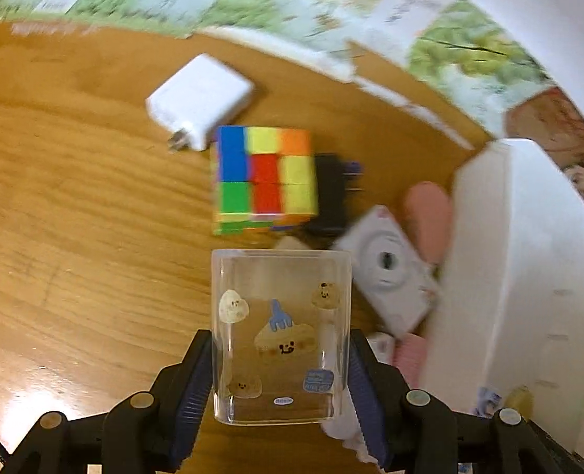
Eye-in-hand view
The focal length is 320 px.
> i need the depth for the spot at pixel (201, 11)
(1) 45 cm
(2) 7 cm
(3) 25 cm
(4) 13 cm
3
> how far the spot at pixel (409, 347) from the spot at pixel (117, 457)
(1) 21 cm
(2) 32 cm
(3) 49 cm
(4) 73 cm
1
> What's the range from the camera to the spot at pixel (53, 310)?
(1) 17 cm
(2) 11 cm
1
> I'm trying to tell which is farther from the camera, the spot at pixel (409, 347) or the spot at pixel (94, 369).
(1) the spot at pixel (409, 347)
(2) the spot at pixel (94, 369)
1
